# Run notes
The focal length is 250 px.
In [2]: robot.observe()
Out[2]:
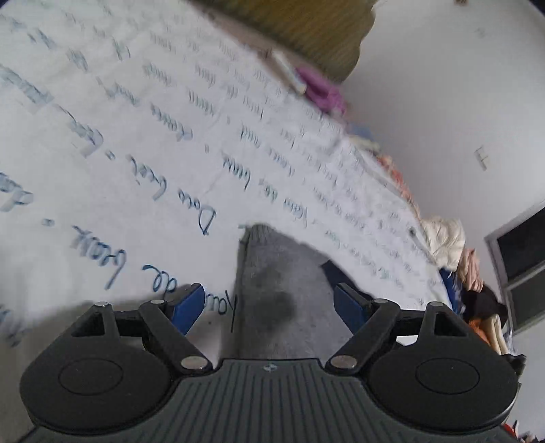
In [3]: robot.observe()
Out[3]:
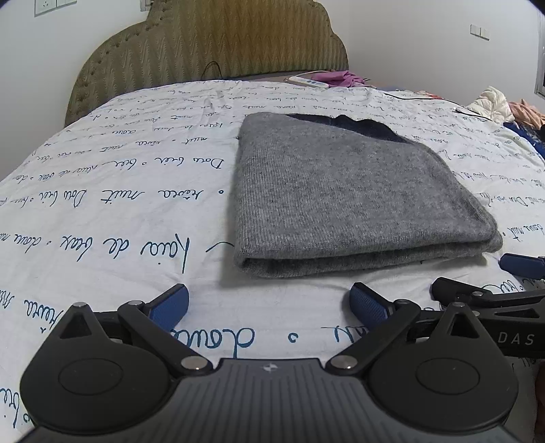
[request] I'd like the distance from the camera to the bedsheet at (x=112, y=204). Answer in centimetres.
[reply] 18.8 centimeters
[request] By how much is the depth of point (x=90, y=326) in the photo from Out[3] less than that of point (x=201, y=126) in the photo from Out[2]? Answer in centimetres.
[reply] 15.4 centimeters
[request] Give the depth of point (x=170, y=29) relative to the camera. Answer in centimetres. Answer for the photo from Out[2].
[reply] 25.7 centimeters
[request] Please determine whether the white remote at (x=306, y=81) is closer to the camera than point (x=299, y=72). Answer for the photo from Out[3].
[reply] yes
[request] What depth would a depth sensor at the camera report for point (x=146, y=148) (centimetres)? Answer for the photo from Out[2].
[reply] 16.0 centimeters
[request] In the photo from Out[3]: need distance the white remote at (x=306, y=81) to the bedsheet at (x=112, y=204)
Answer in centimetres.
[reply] 94.5 centimeters
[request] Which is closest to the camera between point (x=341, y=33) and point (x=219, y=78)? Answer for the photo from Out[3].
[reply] point (x=219, y=78)
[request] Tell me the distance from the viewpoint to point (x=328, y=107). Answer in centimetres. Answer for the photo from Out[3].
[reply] 46.2 centimeters
